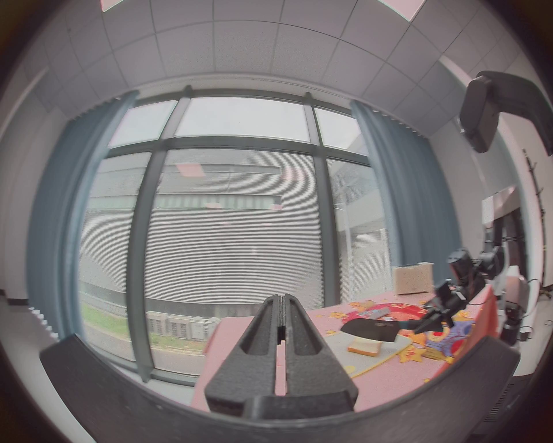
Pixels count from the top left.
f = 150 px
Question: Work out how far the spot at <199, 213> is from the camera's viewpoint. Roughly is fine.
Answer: Close to 109 centimetres.

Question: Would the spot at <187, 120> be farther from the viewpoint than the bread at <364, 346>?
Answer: Yes.

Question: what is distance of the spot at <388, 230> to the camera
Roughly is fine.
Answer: Maybe 116 centimetres.

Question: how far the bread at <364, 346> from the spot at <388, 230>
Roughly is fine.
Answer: Roughly 119 centimetres.

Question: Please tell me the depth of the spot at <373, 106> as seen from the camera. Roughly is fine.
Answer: Depth: 156 centimetres.

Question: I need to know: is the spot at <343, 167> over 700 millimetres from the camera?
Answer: Yes.

